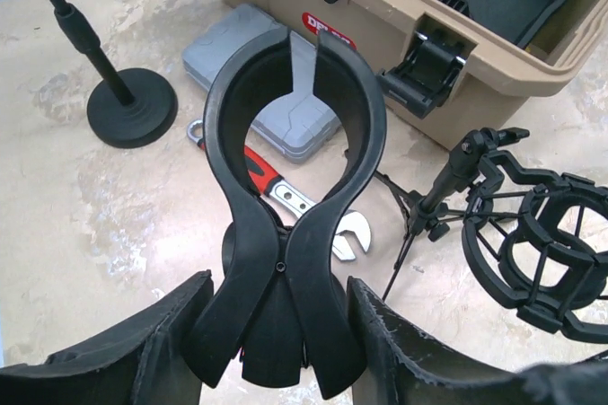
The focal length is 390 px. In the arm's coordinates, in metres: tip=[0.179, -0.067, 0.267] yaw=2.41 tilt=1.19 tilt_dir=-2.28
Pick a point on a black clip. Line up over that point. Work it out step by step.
Black clip: pixel (275, 312)
Where the gripper would land: (280, 282)
Error right in the picture ≈ 0.002 m
Error up in the picture ≈ -0.016 m
Picture right, in the arm's axes = (cos(yaw), sin(yaw)) = (cos(2.41), sin(2.41)) = (-0.744, 0.668)
Picture up, in the arm's axes = (-sin(yaw), cos(yaw)) = (-0.668, -0.744)
Move = error right · picture right + error up · picture up = 0.002 · (-0.744, 0.668) + (-0.016) · (-0.668, -0.744) = (0.009, 0.013) m
Goal = tip + move = (0.179, -0.067) + (0.009, 0.013) = (0.188, -0.054) m
Length of the move = √(0.009² + 0.013²) = 0.016 m
Lined up already (within 0.02 m)? 0.016 < 0.02, so yes
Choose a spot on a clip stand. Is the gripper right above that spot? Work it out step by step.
Clip stand: pixel (132, 99)
Where the gripper would land: (280, 282)
Error right in the picture ≈ -0.205 m
Error up in the picture ≈ 0.266 m
Picture right, in the arm's axes = (cos(yaw), sin(yaw)) = (cos(2.41), sin(2.41)) = (-0.744, 0.668)
Picture up, in the arm's axes = (-sin(yaw), cos(yaw)) = (-0.668, -0.744)
Move = error right · picture right + error up · picture up = -0.205 · (-0.744, 0.668) + 0.266 · (-0.668, -0.744) = (-0.025, -0.335) m
Goal = tip + move = (0.179, -0.067) + (-0.025, -0.335) = (0.154, -0.402) m
Length of the move = √((-0.025)² + (-0.335)²) = 0.336 m
Lined up (within 0.02 m)? 0.336 ≥ 0.02, so no
